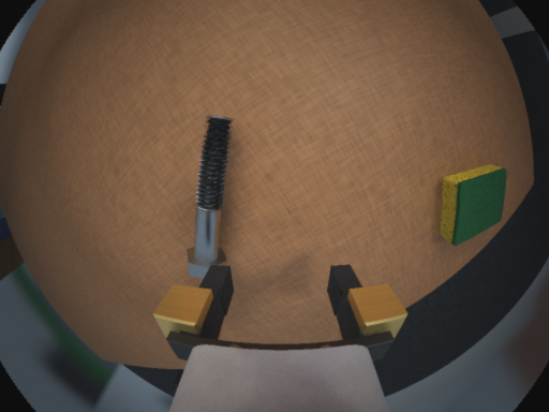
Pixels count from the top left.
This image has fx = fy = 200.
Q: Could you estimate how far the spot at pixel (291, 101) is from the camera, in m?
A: Around 0.124 m.
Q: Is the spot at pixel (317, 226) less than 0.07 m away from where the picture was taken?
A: Nope.
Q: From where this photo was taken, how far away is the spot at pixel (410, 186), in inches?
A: Around 5.4 in.
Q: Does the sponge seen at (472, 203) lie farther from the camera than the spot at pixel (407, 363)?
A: Nope.
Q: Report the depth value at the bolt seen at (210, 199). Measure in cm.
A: Around 12.5 cm.
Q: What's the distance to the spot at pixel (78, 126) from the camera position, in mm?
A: Around 130 mm.
